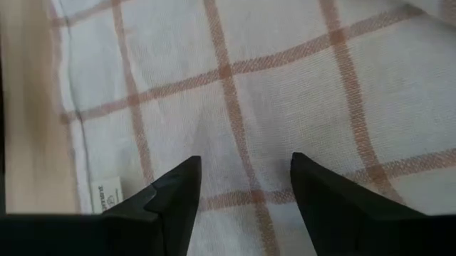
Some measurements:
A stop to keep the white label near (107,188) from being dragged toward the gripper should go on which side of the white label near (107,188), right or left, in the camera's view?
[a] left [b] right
[b] right

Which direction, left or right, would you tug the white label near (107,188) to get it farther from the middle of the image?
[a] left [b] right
[a] left

